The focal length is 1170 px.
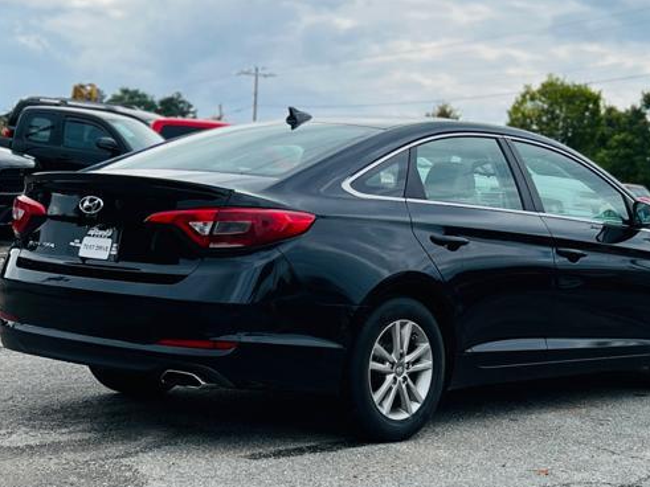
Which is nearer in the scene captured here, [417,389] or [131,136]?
[417,389]

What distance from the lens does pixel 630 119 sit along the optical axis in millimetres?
78834

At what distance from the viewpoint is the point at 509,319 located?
617 centimetres

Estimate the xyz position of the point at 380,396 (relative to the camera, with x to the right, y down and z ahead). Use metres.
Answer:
(0.26, 0.72, 5.52)

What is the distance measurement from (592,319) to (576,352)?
0.24m

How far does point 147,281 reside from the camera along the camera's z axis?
517cm

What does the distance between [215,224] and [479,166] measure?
1.82 meters

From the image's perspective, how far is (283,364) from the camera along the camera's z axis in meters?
5.18

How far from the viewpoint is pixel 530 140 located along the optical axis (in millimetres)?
6709

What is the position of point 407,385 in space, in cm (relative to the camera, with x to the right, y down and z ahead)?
(40, 69, 563)

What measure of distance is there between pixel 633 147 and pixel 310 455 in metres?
75.9

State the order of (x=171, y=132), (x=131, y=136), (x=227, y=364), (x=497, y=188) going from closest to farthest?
(x=227, y=364) → (x=497, y=188) → (x=131, y=136) → (x=171, y=132)

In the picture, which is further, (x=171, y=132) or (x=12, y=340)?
(x=171, y=132)

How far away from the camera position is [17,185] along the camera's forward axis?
46.6 ft

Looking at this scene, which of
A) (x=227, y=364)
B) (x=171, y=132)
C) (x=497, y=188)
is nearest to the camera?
(x=227, y=364)

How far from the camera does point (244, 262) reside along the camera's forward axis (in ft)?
16.7

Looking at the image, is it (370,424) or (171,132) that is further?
(171,132)

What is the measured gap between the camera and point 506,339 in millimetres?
6179

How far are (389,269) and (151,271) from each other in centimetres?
110

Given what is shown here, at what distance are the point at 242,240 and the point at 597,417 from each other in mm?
2623

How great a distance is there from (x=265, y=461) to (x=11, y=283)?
5.10 ft

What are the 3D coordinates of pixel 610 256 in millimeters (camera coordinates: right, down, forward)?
(1695, 74, 6869)

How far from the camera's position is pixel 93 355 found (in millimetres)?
5262
